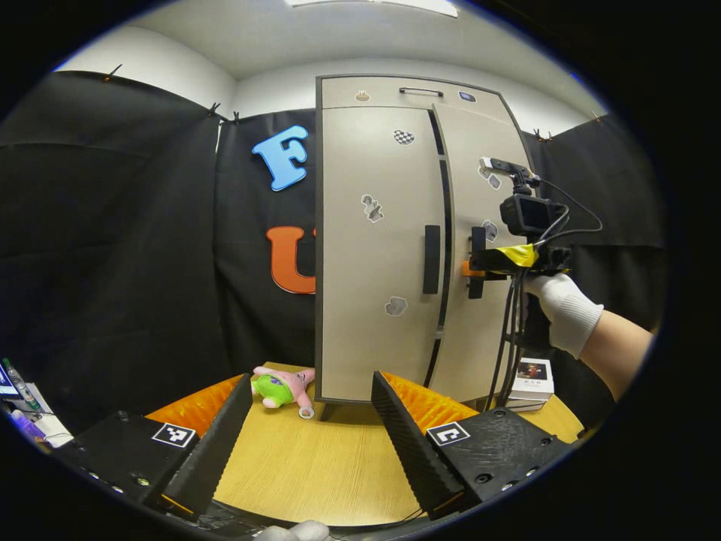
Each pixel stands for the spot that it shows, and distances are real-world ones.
dist pixel 427,272 to pixel 238,119 - 121 cm.
depth of pixel 254,212 - 90 cm.
Euclidean pixel 230,238–pixel 254,212 - 16 cm.
measured depth of pixel 230,238 - 89 cm.
pixel 238,126 depth from viewpoint - 88 cm.
